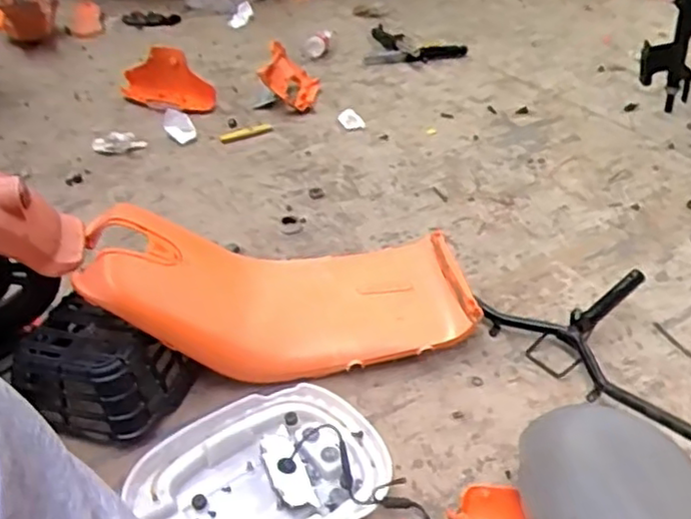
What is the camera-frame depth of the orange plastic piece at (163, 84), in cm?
170.8
